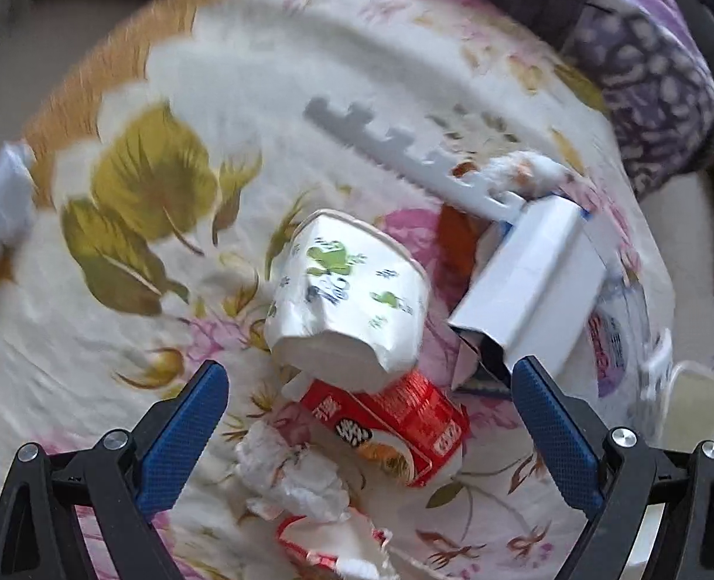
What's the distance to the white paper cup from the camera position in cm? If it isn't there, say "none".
15.2 cm.
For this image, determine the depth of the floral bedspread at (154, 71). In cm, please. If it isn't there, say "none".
21.7 cm.
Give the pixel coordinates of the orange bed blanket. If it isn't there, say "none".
none
